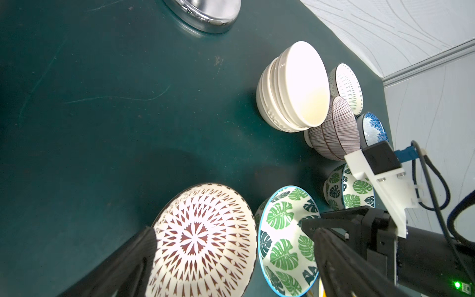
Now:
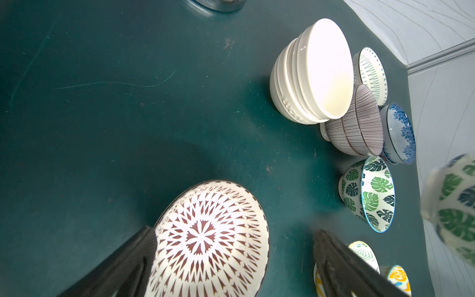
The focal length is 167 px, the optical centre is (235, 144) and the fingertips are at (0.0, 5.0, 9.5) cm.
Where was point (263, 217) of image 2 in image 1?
[251, 216]
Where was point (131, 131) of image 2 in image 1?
[129, 141]
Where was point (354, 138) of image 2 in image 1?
[333, 144]
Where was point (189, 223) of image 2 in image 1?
[183, 225]
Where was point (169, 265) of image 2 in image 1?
[165, 264]
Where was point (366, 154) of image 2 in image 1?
[344, 158]
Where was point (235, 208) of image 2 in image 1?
[226, 210]
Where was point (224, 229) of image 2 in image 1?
[216, 230]
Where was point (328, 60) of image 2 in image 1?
[305, 76]
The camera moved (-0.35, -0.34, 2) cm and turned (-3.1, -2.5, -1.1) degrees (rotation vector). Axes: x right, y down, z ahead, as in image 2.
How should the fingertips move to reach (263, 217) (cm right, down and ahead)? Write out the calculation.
Same point in image 1: (251, 216)
Lens distortion: small
Corrected for the turn = (251, 216) rotated by (3.1, 2.5, 1.1) degrees = (257, 206)
Parallax in y = 206 - 217 = -11 px
Pixels from centre = 206 - 144 = 62 px
Depth = (focal length * move down - pixels from centre * move ahead) / parallax = (167 * (-0.34) - 62 * 2) / (-11) = (-56.78 - 124) / (-11) = -180.78 / (-11) = 16.4 cm
Right of the camera ≈ 2.8 cm
Down from the camera ≈ 6.7 cm
Offset = (right, down, depth) - fingertips = (2.8, 6.7, 16.4) - (0.0, 5.0, 9.5) = (2.8, 1.7, 6.9) cm
Between the fingers? no
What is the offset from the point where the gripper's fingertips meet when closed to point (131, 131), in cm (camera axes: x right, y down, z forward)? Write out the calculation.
Same point in image 1: (129, 141)
Lens distortion: small
Corrected for the turn = (129, 141) rotated by (3.1, 2.5, 1.1) degrees = (139, 130)
Parallax in x = 139 - 131 = 8 px, too small to triangulate
Depth ≈ 16.8 cm
Right of the camera = (x - centre x) * depth / focal length = (131 - 235) * 16.8 / 167 = -10.5 cm
Down from the camera = (y - centre y) * depth / focal length = (131 - 144) * 16.8 / 167 = -1.3 cm
Offset = (right, down, depth) - fingertips = (-10.5, -1.3, 16.8) - (0.0, 5.0, 9.5) = (-10.5, -6.3, 7.3) cm
Between the fingers? no
